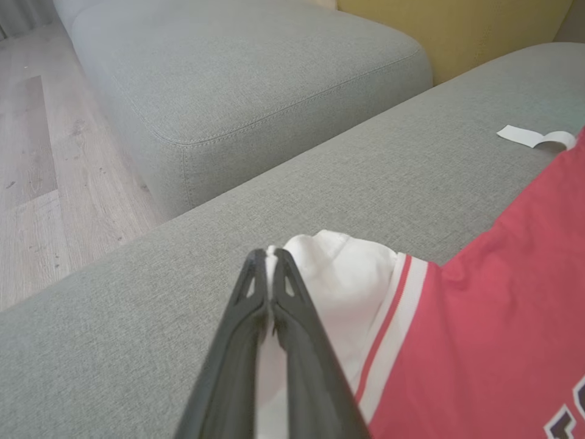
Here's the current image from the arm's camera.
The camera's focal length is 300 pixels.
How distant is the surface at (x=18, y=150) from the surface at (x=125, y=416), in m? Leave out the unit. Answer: 1.368
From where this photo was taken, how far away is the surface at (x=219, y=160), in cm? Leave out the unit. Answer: 41.9
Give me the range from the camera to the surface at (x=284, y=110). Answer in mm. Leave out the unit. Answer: 455
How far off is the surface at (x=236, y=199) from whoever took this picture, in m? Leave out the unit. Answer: 0.284
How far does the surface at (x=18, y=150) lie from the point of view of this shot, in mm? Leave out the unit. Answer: 1045
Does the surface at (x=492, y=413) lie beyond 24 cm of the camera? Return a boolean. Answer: false
